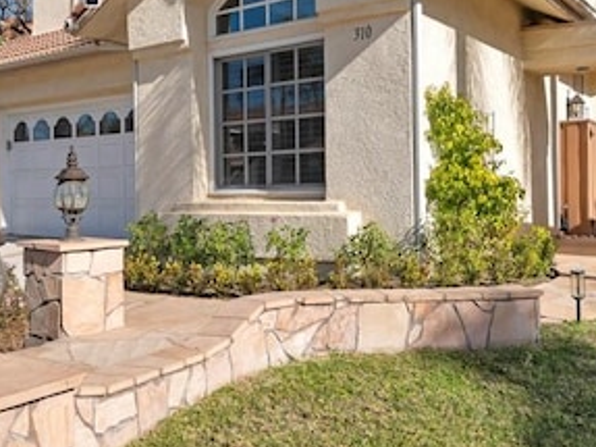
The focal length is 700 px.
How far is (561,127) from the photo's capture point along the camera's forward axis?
13846mm

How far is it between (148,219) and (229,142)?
5.45 ft

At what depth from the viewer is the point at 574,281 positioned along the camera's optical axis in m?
7.70

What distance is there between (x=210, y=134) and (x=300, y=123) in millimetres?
1509

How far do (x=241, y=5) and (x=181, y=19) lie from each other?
92 centimetres

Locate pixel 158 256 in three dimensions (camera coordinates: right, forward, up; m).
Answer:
(-1.95, 9.79, -0.45)

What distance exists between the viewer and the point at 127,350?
19.2 feet

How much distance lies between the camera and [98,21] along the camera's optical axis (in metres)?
11.3

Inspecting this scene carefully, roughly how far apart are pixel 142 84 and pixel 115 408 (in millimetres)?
7346

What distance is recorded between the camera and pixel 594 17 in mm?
11800

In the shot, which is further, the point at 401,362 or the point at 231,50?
the point at 231,50

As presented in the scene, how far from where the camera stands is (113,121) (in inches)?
535

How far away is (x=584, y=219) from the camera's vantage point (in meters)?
14.3

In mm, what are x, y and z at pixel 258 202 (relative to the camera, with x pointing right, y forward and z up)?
(-561, 9791, 304)

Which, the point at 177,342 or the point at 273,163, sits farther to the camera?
the point at 273,163

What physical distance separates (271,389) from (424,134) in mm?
4217

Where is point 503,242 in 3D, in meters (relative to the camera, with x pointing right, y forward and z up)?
(2.44, 8.57, -0.20)

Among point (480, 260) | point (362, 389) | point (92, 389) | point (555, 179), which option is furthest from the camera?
point (555, 179)

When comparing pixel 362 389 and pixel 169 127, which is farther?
pixel 169 127

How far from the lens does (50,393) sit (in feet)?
11.0

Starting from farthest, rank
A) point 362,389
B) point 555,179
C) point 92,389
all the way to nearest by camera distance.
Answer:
point 555,179 > point 362,389 > point 92,389

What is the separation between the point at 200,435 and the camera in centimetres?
481

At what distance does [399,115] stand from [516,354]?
3317 mm
